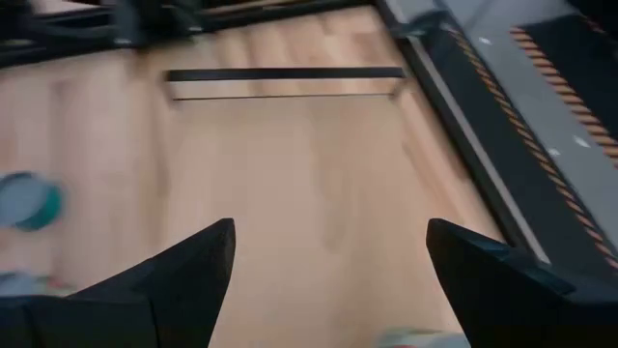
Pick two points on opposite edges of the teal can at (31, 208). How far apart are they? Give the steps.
True size: about 6.7 cm
Endpoints: (31, 172), (31, 230)
Size in the image = 230 - 172 = 58 px
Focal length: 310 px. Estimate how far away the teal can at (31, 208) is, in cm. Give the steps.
Depth = focal length * true size / size in the image = 310 * 6.7 / 58 = 35.8 cm
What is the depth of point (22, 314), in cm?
3.5
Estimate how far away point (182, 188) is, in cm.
24.4
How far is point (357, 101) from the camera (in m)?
0.287
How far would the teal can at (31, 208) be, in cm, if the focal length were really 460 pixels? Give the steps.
Depth = focal length * true size / size in the image = 460 * 6.7 / 58 = 53.1 cm
